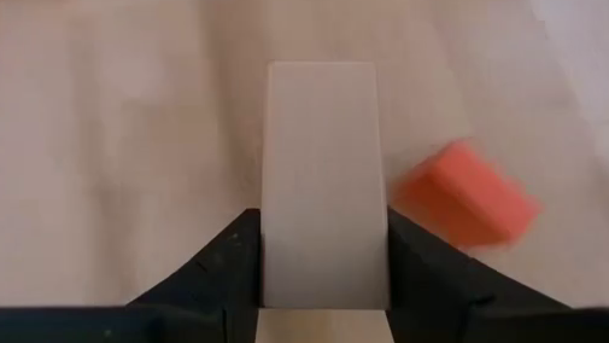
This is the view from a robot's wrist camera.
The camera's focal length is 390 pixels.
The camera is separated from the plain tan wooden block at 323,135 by 92 millimetres.
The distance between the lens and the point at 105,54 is 142 millimetres.
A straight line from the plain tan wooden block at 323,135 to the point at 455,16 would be 111 millimetres long.
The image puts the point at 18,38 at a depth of 140 millimetres.
